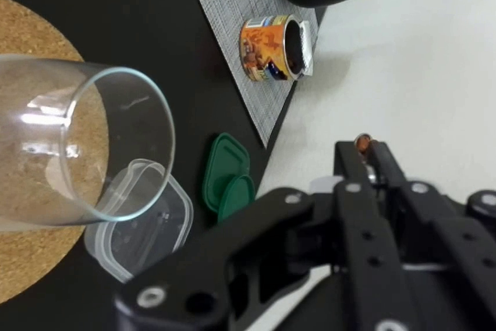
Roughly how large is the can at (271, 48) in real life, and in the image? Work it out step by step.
Real size ~ 7.7 cm
Edges: (270, 16), (272, 78)
Apparent size = sqrt((272 - 270)**2 + (78 - 16)**2) = 62 px
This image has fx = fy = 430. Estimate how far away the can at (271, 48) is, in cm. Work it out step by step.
Distance from the camera = focal length * real size / apparent size = 430 * 7.7 / 62 = 53.4 cm
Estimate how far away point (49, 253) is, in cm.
28.4
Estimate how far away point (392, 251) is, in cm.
9.2
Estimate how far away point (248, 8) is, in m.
0.559
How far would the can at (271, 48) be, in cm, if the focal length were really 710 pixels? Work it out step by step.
Distance from the camera = focal length * real size / apparent size = 710 * 7.7 / 62 = 88.2 cm
